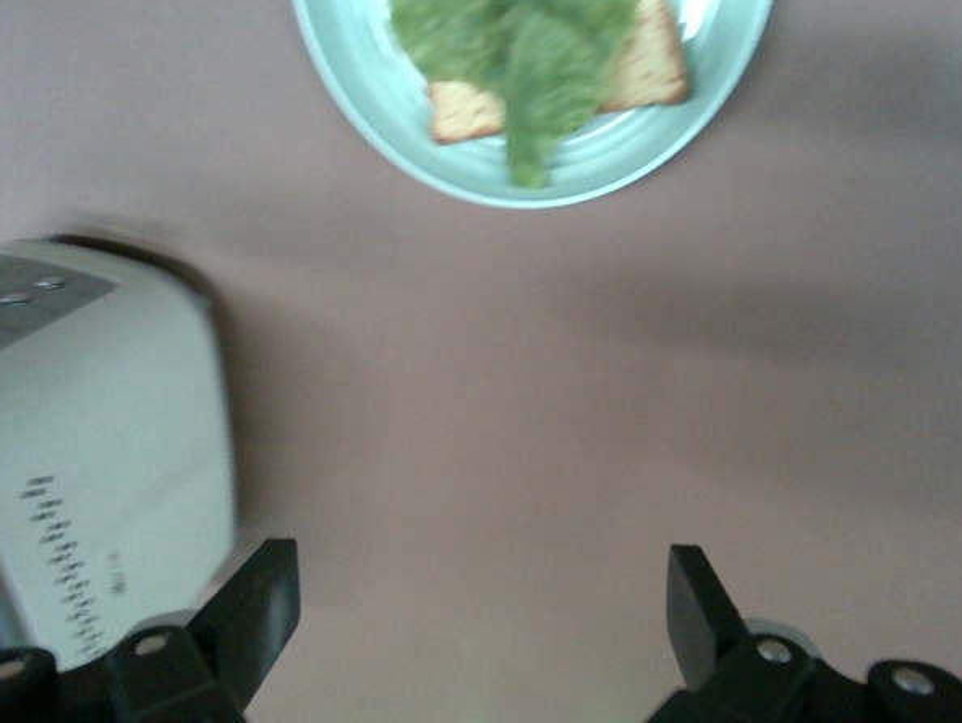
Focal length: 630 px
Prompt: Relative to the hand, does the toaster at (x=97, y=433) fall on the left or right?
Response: Looks like left.

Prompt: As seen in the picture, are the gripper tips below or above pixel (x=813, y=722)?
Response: In the picture, the gripper tips are above pixel (x=813, y=722).

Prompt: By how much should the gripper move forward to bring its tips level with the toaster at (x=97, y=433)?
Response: About 13 cm, forward only.

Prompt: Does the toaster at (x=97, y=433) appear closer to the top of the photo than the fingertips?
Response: Yes.

